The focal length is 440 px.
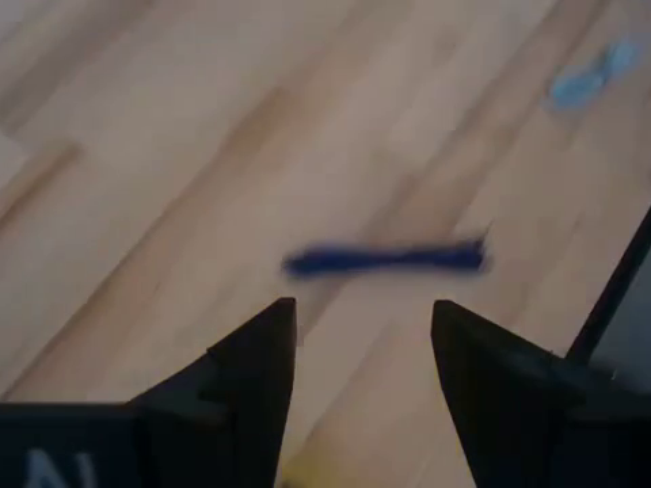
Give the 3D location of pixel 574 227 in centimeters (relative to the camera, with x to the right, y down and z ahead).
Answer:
(22.7, -1.5, 39.6)

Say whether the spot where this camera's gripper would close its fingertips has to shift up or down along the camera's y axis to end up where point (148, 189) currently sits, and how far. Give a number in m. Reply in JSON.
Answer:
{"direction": "up", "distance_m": 0.060}

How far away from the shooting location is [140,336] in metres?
0.304

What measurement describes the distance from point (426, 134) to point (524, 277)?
149mm

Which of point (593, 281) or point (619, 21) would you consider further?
point (619, 21)

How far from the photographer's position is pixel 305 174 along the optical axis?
346 millimetres

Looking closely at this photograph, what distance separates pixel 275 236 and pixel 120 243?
0.110 m

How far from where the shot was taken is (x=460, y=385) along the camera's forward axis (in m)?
0.089

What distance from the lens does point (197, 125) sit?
33.1 cm

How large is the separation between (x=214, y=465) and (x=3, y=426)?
24 mm

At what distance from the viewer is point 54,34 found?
31.7cm

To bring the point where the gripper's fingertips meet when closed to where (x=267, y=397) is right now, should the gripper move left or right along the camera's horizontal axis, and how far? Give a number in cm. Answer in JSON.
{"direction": "left", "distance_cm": 2.1}

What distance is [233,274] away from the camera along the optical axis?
323 millimetres

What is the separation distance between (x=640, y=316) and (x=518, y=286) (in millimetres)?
131

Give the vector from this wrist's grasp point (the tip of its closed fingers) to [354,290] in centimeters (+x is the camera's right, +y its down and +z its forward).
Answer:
(1.2, 1.6, 23.3)

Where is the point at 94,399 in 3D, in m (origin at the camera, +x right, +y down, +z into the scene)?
(-0.155, 0.104, 0.293)

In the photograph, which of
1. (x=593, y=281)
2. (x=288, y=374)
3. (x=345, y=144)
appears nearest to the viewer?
(x=288, y=374)

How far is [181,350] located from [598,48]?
18.65 inches

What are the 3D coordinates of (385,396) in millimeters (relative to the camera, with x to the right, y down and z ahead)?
(46, 118, 337)

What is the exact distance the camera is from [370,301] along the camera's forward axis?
34.4 cm

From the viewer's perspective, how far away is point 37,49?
31.2 centimetres

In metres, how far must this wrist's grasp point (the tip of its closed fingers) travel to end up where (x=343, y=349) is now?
0.233

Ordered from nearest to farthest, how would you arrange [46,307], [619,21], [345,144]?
[46,307] → [345,144] → [619,21]

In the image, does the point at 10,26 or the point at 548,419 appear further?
the point at 10,26

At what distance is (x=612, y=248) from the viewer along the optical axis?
403mm

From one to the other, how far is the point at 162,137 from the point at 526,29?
1.137 feet

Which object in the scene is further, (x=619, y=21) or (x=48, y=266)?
(x=619, y=21)
